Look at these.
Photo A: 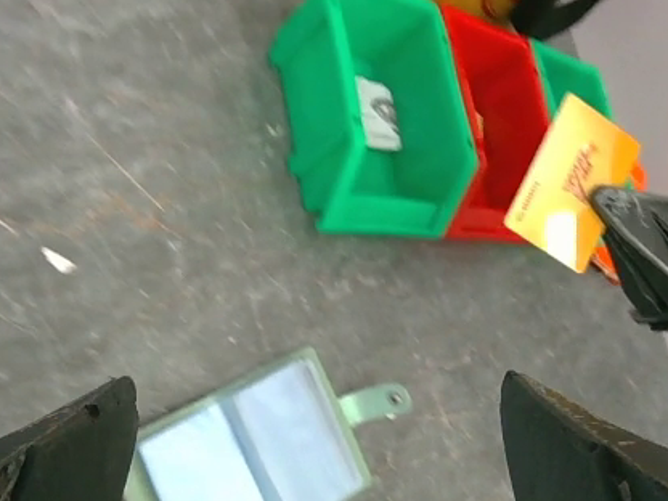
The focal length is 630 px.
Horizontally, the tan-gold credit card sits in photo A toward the right.
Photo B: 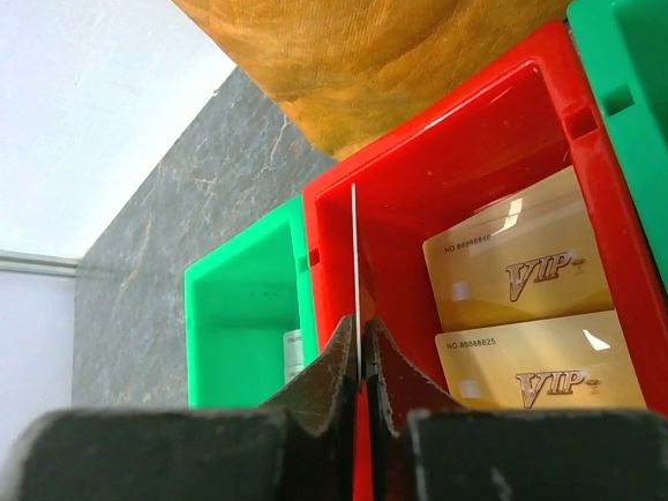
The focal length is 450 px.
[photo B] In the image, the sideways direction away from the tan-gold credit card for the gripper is left.
